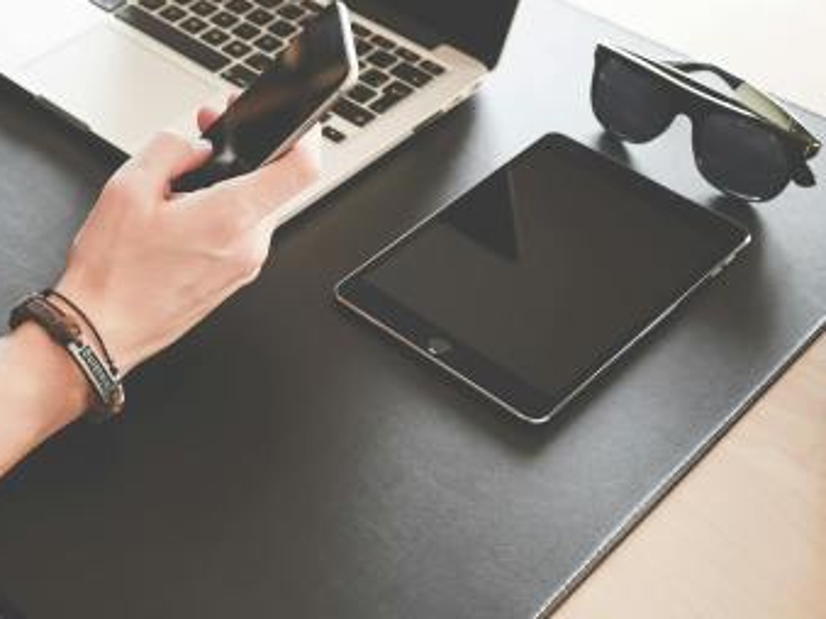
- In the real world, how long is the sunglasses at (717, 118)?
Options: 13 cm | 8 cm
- 13 cm
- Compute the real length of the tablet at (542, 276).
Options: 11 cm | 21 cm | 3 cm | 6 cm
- 21 cm
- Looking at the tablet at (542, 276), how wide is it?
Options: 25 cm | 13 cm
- 13 cm
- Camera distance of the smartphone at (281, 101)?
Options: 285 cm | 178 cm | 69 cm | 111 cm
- 111 cm
